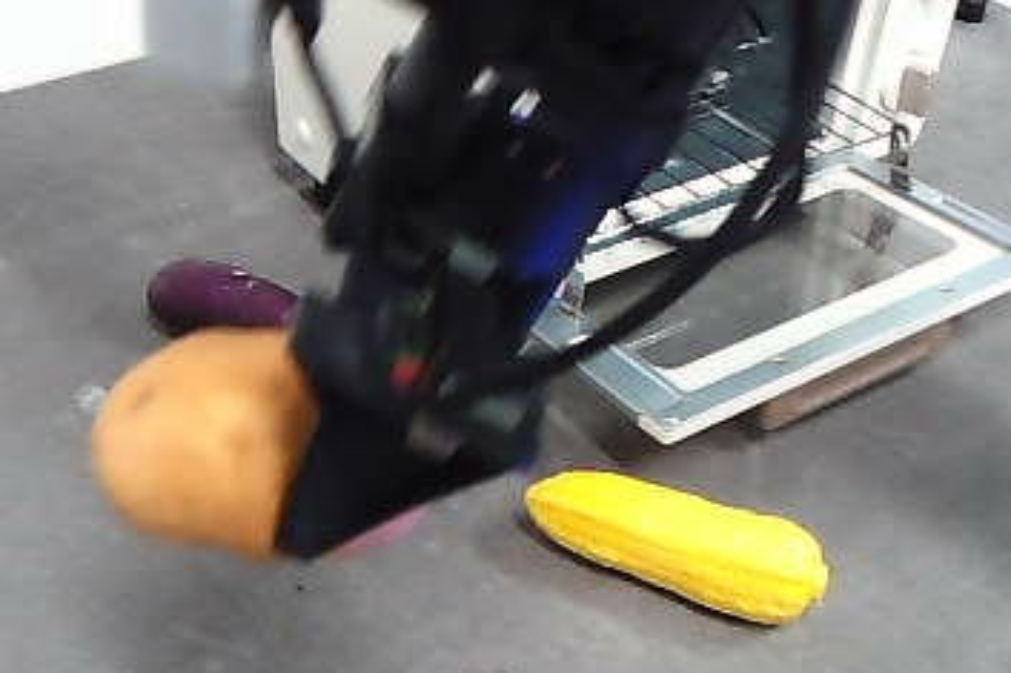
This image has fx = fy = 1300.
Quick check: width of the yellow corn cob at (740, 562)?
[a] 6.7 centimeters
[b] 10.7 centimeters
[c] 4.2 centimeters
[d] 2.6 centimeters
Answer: c
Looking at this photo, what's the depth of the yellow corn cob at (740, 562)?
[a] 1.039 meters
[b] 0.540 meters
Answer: b
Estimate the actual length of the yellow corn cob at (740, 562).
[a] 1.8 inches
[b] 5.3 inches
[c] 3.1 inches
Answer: b
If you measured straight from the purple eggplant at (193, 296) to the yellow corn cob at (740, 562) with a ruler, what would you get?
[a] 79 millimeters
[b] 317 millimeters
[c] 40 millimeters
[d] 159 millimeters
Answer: b
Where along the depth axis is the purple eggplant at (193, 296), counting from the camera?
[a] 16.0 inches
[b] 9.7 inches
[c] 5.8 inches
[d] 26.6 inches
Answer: d
